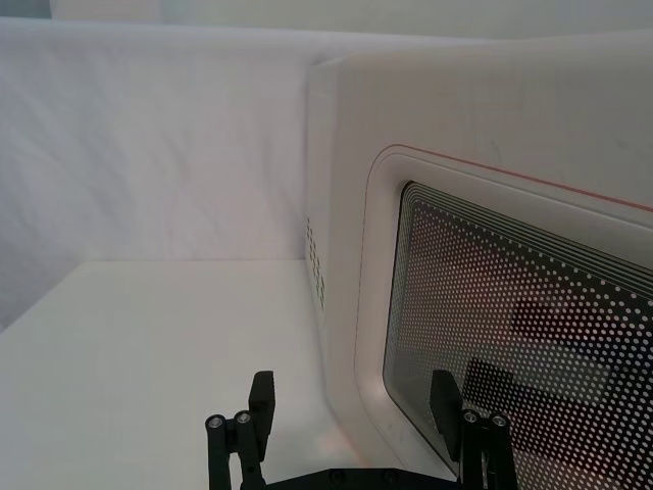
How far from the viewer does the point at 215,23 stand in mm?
551

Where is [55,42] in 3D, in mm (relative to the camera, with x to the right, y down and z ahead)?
(-305, -226, 446)

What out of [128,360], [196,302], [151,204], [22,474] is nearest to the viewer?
[22,474]

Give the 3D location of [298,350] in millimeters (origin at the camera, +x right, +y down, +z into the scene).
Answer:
(-31, 104, 400)

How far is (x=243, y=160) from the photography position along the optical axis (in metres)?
0.53

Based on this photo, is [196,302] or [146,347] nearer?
[146,347]

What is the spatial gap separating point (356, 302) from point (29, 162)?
1.584ft

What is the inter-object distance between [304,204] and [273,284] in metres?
0.12

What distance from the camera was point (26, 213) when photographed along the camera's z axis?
52.5 centimetres

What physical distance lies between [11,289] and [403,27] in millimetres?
679

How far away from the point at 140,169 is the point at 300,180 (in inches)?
8.15

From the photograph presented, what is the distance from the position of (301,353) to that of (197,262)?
0.25 metres

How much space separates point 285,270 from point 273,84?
0.790ft

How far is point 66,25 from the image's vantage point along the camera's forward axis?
0.44 metres

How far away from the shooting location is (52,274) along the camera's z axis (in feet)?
1.85

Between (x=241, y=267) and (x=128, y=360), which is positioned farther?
(x=241, y=267)

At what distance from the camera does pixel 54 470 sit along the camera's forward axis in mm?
268

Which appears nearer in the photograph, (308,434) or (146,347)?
(308,434)

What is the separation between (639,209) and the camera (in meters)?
0.10

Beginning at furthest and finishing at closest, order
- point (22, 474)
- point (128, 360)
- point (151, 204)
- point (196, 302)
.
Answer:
point (151, 204)
point (196, 302)
point (128, 360)
point (22, 474)

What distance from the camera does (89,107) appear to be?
18.89 inches

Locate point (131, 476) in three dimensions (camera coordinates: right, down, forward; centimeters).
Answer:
(-13.3, 15.5, 26.8)

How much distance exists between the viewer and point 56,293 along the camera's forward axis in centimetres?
46.7
